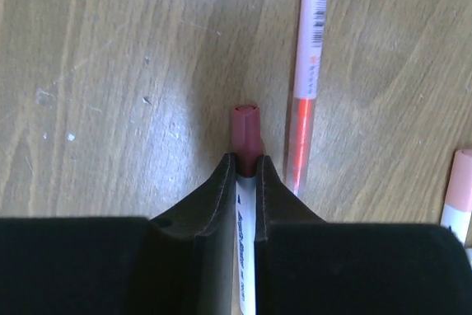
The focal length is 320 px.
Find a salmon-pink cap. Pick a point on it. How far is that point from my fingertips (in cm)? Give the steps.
Where the fingertips would meet: at (248, 161), depth ≈ 14.9 cm
Salmon-pink cap: at (466, 171), depth ≈ 15.6 cm
Ahead = object depth - fingertip depth = 15.6 - 14.9 = 0.7 cm
Right of the fingertips ≈ 10.6 cm
Down from the fingertips ≈ 0.6 cm
Total distance = √(ahead² + right² + down²) = √(0.7² + 10.6² + 0.6²) = 10.6 cm
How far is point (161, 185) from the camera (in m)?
0.15
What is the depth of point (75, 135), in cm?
14.2
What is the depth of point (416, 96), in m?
0.15
